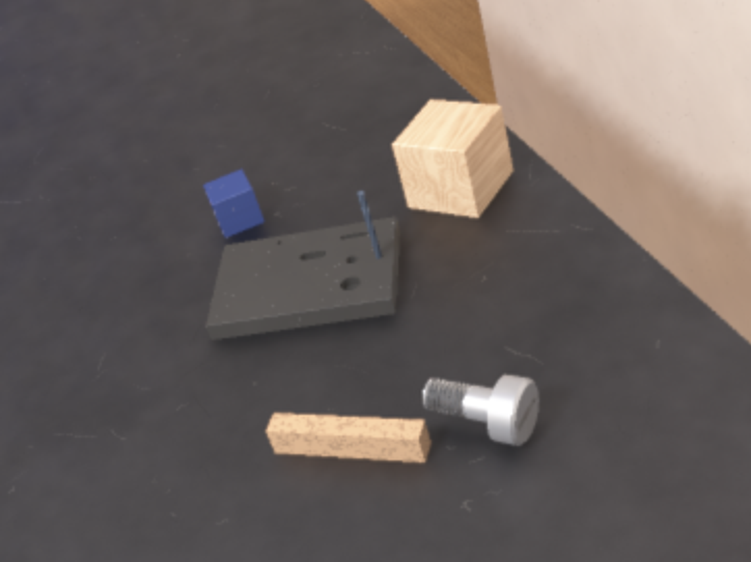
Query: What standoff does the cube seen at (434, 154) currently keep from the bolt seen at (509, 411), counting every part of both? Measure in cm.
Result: Approximately 18.3 cm.
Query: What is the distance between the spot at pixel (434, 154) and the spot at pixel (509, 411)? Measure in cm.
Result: Approximately 24.1 cm.
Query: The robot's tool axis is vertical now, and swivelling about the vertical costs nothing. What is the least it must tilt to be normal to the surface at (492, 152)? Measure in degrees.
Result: Approximately 90°.
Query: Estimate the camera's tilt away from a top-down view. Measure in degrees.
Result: Approximately 52°.
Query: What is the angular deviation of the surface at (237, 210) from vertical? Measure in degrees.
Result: Approximately 0°.
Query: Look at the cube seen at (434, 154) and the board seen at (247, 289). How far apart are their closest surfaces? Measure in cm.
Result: Approximately 2.6 cm.
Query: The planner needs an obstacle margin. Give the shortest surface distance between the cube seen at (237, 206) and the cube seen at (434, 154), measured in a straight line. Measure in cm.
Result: Approximately 11.5 cm.
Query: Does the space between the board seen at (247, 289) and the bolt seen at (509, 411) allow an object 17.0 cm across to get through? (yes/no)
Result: No.
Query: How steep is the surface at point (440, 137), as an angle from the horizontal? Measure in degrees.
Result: Approximately 1°.
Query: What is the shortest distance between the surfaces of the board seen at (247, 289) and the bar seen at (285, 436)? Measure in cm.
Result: Approximately 10.0 cm.
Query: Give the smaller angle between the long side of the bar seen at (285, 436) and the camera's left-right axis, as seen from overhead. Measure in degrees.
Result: Approximately 15°.
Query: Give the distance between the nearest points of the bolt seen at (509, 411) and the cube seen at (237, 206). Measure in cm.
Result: Approximately 26.3 cm.
